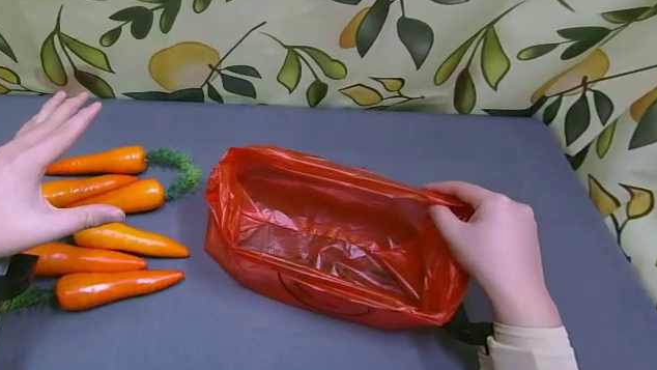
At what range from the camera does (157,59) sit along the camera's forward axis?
0.654 m

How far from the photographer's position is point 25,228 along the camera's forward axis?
35.0 cm

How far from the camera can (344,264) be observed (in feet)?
2.139

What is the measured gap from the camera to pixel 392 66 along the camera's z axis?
0.753 m

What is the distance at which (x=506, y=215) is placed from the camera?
55.7 cm

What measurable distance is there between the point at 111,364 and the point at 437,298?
1.178 ft

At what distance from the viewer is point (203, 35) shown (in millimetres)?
626

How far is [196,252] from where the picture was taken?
0.612 meters

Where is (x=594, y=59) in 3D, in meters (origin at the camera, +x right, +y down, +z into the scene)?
(0.373, -0.207, 0.796)

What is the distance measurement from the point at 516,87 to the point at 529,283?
1.262 feet

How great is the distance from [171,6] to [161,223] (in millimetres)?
315

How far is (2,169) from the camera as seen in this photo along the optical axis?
351 mm

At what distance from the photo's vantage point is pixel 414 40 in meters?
0.704

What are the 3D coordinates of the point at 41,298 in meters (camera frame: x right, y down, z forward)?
(-0.324, 0.150, 0.513)

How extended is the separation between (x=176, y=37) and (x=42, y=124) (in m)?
0.277

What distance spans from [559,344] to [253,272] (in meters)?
0.294

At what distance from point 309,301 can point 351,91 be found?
386mm

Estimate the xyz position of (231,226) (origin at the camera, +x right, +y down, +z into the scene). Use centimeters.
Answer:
(-10.8, 5.3, 54.7)
